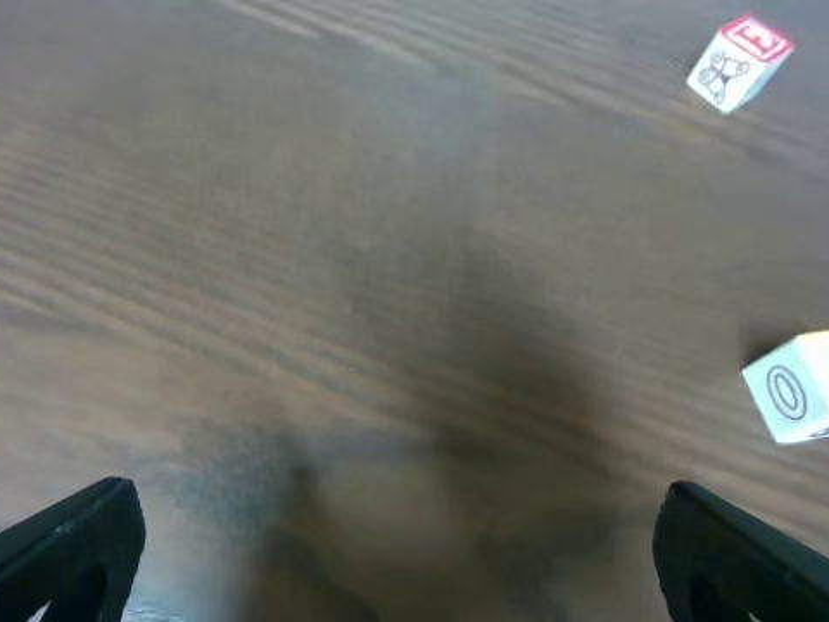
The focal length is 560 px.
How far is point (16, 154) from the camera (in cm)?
22.5
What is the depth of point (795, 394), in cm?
19.1
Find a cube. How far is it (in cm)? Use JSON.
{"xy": [748, 50], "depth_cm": 27.0}
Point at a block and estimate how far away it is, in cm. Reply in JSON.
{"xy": [826, 386], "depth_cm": 18.1}
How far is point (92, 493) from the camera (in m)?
0.085
